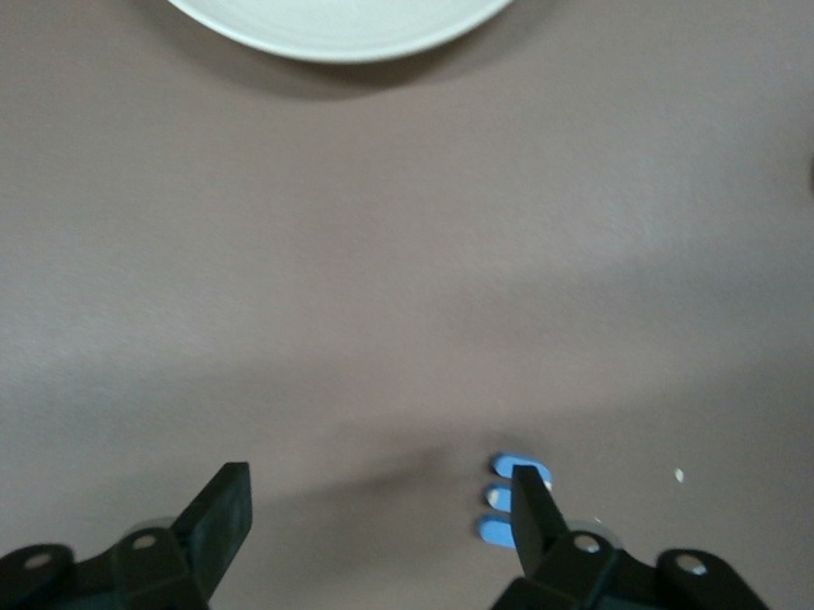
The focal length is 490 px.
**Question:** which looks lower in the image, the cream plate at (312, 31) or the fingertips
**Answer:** The fingertips

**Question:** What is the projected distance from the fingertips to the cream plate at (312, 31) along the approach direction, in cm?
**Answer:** 4.0 centimeters

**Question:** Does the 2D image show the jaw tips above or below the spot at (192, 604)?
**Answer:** Above

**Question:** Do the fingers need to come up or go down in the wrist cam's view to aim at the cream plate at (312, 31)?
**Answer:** Up

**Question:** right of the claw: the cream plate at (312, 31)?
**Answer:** No

